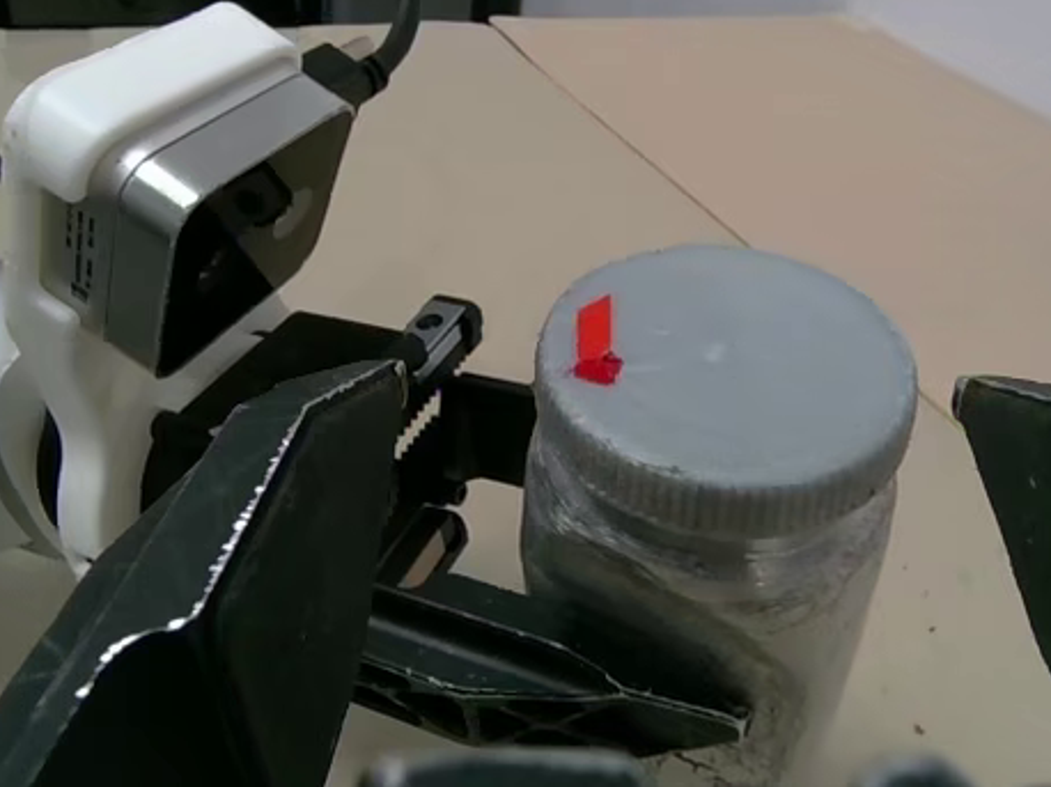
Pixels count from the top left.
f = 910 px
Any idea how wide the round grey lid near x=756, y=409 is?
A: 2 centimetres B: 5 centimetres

B

